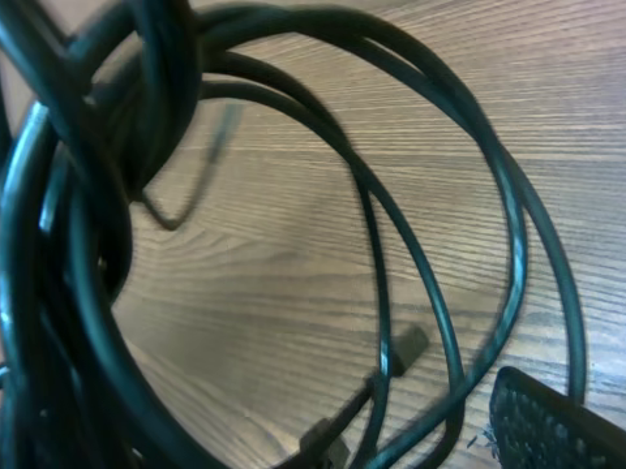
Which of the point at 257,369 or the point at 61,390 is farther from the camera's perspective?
the point at 257,369

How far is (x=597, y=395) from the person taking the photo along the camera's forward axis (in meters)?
0.204

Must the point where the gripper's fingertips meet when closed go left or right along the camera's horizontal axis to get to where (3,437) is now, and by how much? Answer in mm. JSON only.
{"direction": "left", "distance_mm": 44}

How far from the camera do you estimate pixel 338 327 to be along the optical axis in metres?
0.292

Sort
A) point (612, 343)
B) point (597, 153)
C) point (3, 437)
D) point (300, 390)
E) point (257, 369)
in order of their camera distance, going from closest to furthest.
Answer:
1. point (3, 437)
2. point (612, 343)
3. point (597, 153)
4. point (300, 390)
5. point (257, 369)

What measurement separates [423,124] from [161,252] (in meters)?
0.284

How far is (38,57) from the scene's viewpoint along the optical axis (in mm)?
62

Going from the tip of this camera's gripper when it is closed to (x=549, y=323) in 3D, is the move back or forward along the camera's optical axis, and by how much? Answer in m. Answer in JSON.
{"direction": "forward", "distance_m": 0.132}

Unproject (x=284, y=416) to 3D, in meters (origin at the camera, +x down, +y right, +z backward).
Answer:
(0.123, -0.019, -0.284)

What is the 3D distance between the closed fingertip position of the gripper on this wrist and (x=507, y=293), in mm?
187

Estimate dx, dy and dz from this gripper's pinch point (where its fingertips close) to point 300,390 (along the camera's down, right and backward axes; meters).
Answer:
(0.071, -0.006, -0.191)

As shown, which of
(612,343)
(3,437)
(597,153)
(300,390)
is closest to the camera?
(3,437)

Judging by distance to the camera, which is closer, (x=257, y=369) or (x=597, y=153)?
(x=597, y=153)

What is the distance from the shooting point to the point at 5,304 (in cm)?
6.7

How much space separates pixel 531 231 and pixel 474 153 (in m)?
0.070

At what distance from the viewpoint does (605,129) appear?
9.96 inches

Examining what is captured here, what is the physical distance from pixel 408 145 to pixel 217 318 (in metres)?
0.209

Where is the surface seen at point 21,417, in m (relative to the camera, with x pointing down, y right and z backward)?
(0.029, -0.046, -0.066)

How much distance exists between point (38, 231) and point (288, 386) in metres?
0.248

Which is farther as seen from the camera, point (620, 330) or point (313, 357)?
point (313, 357)

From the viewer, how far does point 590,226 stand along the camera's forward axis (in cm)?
23.6

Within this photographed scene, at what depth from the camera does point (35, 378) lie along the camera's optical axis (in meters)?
0.068

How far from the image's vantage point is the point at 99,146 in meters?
0.070

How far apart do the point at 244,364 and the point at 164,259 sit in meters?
0.160

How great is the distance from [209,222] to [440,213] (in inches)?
8.85

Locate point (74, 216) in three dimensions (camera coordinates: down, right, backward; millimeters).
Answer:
(-3, -41, -72)

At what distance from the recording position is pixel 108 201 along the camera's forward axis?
0.074 m
